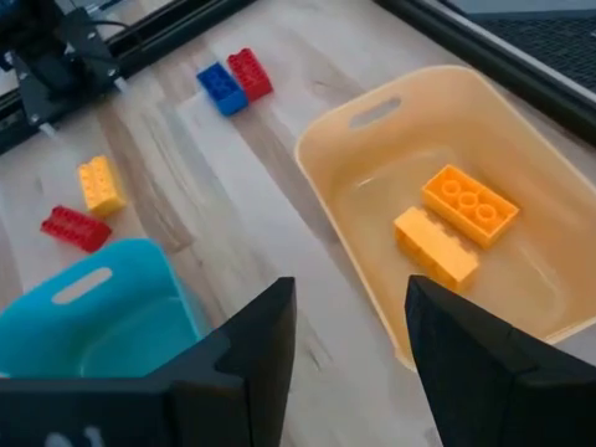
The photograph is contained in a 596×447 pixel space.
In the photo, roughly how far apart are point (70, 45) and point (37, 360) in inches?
15.57

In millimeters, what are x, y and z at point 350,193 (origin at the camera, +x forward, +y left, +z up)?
(348, -46, 26)

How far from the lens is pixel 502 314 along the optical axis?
0.272 meters

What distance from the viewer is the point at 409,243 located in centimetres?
29.3

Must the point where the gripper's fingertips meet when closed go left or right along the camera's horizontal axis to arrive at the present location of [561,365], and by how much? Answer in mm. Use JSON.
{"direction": "right", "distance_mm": 25}

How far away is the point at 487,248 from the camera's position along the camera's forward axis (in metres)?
0.293

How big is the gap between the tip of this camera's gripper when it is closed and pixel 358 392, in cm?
19.5

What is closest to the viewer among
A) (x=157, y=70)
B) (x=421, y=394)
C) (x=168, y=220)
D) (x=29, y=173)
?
(x=421, y=394)

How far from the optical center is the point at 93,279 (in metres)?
0.304

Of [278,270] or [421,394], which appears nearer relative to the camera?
[421,394]

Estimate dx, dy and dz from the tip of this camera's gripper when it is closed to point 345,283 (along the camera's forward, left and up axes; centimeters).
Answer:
(20.7, -2.3, -2.9)

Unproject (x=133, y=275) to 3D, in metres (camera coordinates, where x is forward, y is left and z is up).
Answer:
(0.312, 0.126, -0.040)

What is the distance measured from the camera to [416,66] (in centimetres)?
40.9

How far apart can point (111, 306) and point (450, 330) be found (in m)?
0.310

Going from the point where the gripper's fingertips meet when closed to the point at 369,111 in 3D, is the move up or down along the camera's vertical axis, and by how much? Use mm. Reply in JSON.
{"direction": "up", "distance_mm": 106}

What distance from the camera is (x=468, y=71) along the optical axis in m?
0.282

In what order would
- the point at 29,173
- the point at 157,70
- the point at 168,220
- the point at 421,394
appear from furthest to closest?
the point at 157,70 → the point at 29,173 → the point at 168,220 → the point at 421,394

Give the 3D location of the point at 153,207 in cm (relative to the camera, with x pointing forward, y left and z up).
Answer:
(40.7, 14.4, 1.6)

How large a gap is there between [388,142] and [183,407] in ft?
1.048

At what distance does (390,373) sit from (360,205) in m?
0.137

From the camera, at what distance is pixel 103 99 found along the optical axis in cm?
52.0

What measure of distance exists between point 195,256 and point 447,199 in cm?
22.1

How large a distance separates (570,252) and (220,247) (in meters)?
0.270

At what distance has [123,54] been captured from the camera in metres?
0.528

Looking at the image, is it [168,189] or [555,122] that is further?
[168,189]

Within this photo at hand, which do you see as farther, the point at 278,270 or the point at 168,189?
the point at 168,189

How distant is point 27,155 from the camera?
0.502 metres
